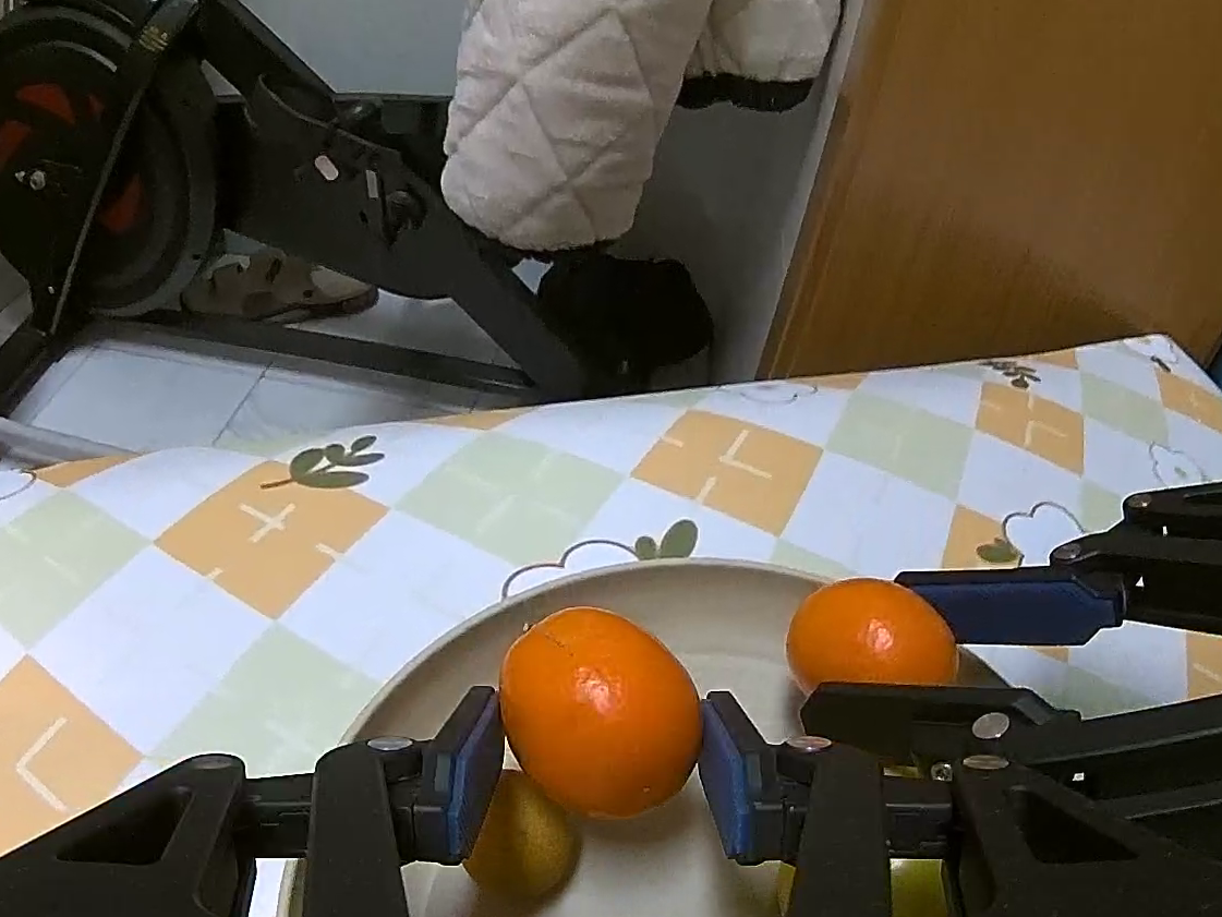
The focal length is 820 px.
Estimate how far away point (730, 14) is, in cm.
51.5
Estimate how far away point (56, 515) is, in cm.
23.2
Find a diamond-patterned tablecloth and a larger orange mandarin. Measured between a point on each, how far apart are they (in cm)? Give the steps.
Diamond-patterned tablecloth: pixel (69, 605), depth ≈ 20.9 cm
Larger orange mandarin: pixel (600, 709), depth ≈ 13.8 cm
Difference across the image ≈ 16.0 cm
Depth difference = 20.9 - 13.8 = 7.1 cm
Distance = sqrt(difference across the image^2 + depth difference^2) = sqrt(16.0^2 + 7.1^2) = 17.5 cm
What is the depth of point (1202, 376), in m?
0.41
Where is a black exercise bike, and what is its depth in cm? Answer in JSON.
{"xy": [104, 139], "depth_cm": 76.0}
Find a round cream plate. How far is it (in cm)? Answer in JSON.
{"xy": [440, 662], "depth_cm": 18.6}
